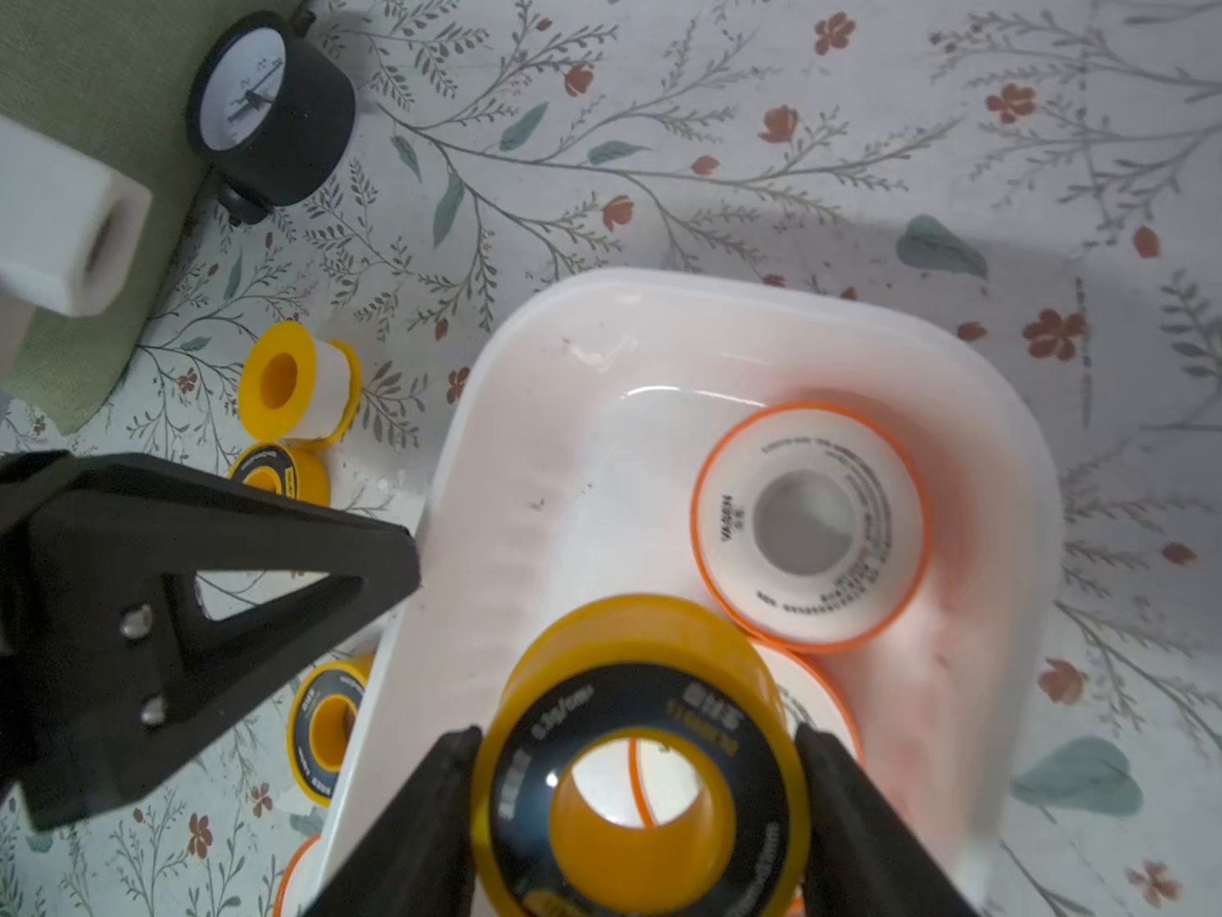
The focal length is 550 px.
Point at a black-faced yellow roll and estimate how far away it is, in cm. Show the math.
Position in the image: (639, 667)
Endpoints: (473, 775), (803, 775)
Apparent size = 803 - 473 = 330 px
Actual size ≈ 4.8 cm
Distance from the camera = focal length * actual size / apparent size = 550 * 4.8 / 330 = 8.0 cm
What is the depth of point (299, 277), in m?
0.322
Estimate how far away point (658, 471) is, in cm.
21.7
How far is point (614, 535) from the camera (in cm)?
21.9
